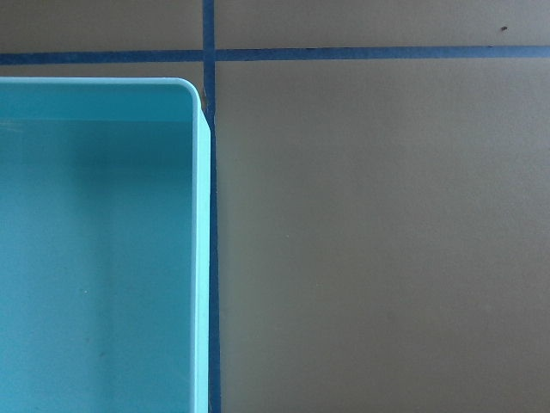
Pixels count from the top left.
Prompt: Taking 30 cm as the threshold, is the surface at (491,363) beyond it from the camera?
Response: yes

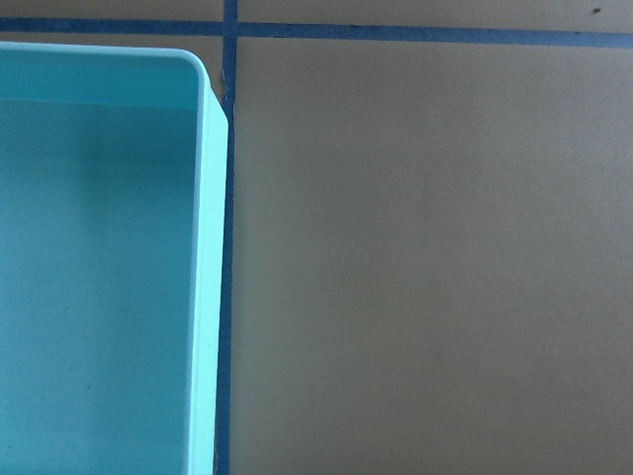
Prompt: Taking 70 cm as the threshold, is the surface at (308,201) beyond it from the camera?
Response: no

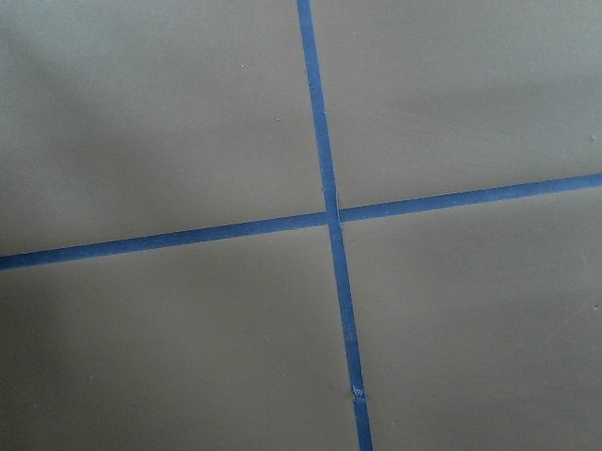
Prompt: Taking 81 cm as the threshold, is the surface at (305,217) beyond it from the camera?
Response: no

